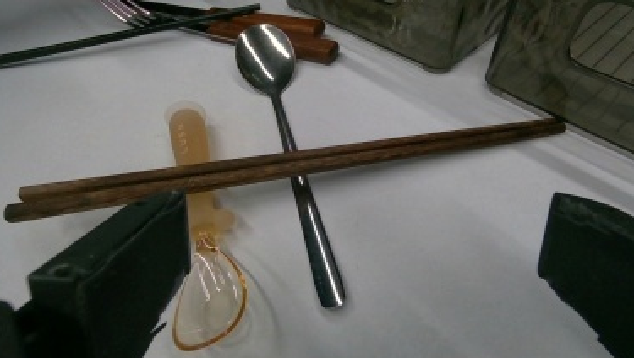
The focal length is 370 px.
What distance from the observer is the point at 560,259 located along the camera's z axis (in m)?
0.08

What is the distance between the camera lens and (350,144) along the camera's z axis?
0.17 metres

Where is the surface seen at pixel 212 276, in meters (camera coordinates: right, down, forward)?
(-0.041, 0.038, 0.145)

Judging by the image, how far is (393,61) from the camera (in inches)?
8.96

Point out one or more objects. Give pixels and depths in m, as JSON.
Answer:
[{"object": "amber plastic spoon", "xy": [205, 282], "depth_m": 0.144}, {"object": "metal spoon", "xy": [306, 216], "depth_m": 0.159}]

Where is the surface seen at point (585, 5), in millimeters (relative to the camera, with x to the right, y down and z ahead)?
(110, -71, 145)

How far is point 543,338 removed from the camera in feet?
0.40

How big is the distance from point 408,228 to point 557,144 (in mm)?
89

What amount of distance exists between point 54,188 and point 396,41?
0.633 feet

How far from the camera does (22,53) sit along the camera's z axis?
0.26 metres

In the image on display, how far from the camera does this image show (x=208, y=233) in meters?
0.15

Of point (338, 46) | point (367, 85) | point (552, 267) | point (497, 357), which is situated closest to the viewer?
point (552, 267)

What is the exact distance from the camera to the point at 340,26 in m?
0.25

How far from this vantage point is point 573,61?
161mm

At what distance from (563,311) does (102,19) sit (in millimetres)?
364

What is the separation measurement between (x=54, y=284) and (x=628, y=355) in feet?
0.32

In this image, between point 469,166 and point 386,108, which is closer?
point 469,166

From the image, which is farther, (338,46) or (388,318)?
(338,46)
